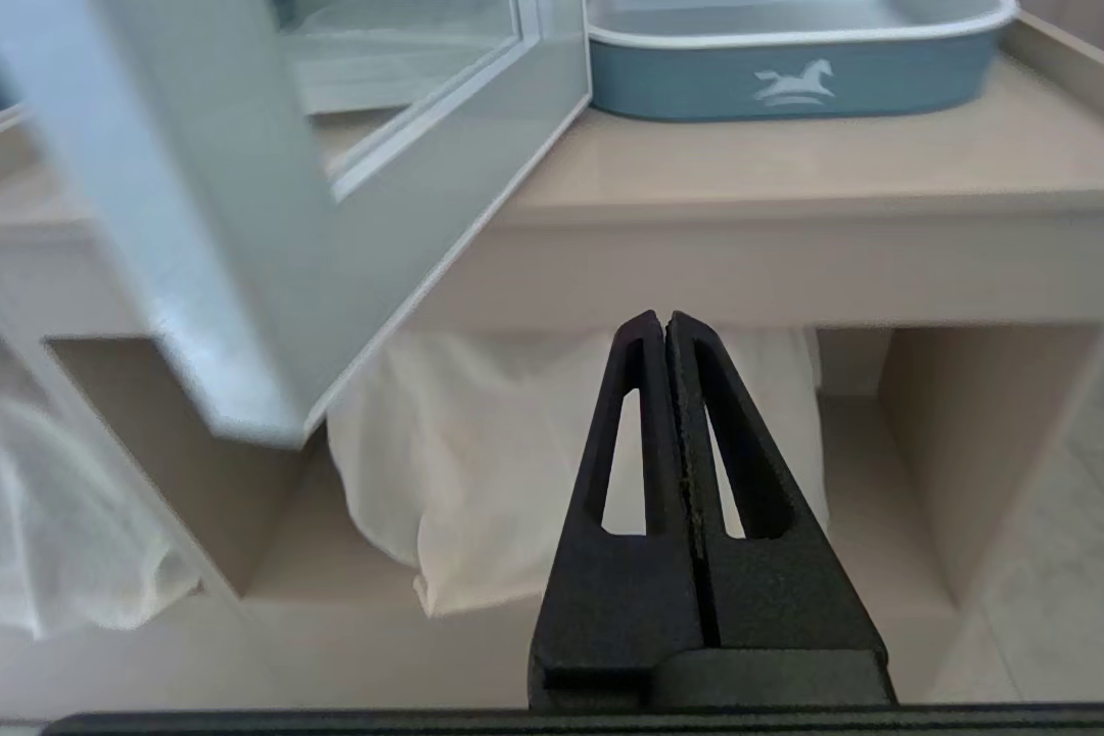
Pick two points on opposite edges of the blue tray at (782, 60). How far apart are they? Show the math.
Physical size ≈ 29.8 cm
Edges: (591, 60), (992, 60)
Apparent size = 992 − 591 = 401 px
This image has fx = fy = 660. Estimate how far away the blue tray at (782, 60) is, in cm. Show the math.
Depth = focal length × physical size ÷ apparent size = 660 × 29.8 ÷ 401 = 49.0 cm
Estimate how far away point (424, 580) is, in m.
0.749
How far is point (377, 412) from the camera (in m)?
0.680
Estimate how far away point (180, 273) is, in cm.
19.4
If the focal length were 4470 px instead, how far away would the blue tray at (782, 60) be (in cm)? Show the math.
Depth = focal length × physical size ÷ apparent size = 4470 × 29.8 ÷ 401 = 332.2 cm
